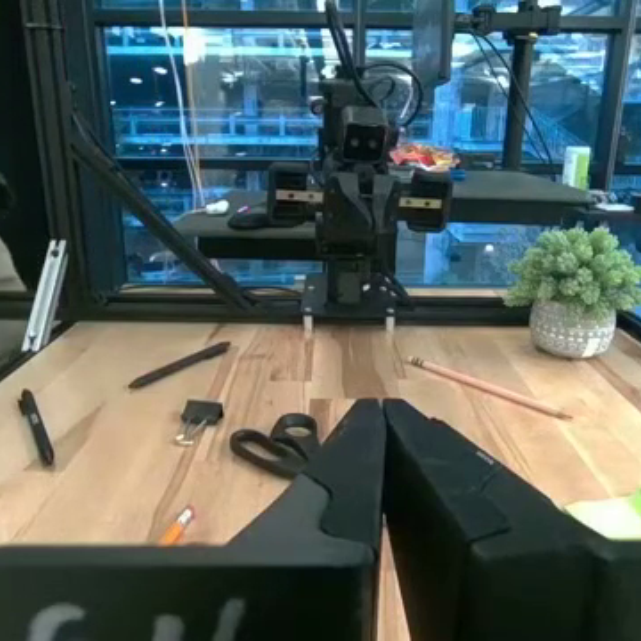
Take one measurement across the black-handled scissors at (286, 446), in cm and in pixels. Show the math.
Actual span ≈ 6.2 cm
Edge pixels: (246, 460), (317, 437)
Span in the image = √((317 − 246)² + (460 − 437)²) = 75 px
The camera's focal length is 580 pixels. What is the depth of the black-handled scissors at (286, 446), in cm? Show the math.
Depth = focal length × actual span / span in the image = 580 × 6.2 / 75 = 47.9 cm
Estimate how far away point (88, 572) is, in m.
0.034
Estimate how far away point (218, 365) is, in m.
0.620
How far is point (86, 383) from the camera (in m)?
0.575
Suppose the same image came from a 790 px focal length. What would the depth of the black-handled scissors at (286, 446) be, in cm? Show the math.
Depth = focal length × actual span / span in the image = 790 × 6.2 / 75 = 65.3 cm
